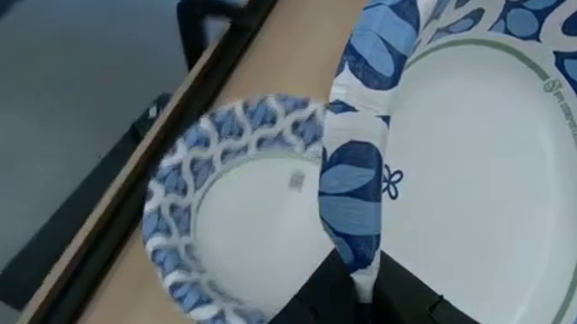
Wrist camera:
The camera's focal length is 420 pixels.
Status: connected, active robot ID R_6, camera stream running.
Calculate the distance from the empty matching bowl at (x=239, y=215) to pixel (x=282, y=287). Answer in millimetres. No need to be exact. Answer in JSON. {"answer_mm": 66}
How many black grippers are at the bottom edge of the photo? One
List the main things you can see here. Patterned paper plates or bowls, black gripper, tan surface
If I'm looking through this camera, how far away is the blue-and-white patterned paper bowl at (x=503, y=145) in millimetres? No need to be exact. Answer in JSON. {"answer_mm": 156}
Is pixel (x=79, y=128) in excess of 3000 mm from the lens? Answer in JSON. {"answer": false}
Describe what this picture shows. A black gripper holds a blue-and-white patterned piece of paper tableware on edge above a tan surface, with similar round pieces to the left and right.
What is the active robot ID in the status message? R_6
